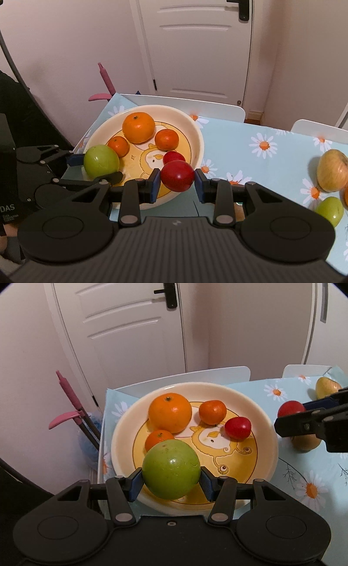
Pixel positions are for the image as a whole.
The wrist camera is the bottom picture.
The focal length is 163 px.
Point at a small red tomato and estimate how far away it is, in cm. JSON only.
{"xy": [238, 428], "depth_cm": 18.8}
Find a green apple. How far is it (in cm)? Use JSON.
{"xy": [171, 469], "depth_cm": 11.7}
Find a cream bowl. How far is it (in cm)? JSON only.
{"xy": [268, 422], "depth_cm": 18.0}
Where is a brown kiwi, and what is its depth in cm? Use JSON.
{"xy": [306, 443], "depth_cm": 16.2}
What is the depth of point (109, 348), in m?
0.928
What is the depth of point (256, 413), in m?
0.199
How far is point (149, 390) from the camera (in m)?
0.266
